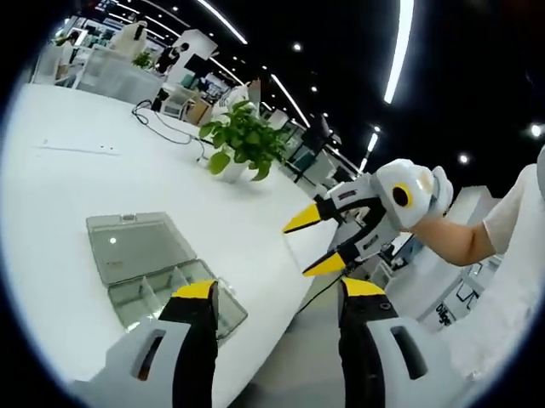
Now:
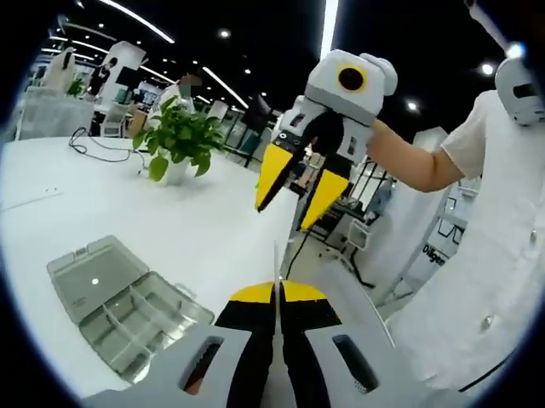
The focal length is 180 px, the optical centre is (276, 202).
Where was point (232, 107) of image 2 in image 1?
[292, 120]
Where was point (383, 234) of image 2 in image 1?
[405, 282]
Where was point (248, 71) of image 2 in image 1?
[314, 89]
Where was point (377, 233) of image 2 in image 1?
[400, 280]
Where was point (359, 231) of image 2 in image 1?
[383, 274]
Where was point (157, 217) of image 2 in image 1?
[208, 208]
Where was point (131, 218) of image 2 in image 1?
[184, 201]
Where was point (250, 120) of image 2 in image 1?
[310, 139]
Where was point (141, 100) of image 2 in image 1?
[205, 90]
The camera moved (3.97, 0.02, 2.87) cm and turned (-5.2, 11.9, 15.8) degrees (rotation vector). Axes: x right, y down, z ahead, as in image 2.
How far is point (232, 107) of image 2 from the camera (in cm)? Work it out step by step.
Same point in image 1: (292, 120)
Lens distortion: too large to triangulate
Depth ≈ 491.7 cm
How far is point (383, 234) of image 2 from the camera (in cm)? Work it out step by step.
Same point in image 1: (405, 282)
Lens distortion: too large to triangulate
Depth ≈ 225.4 cm
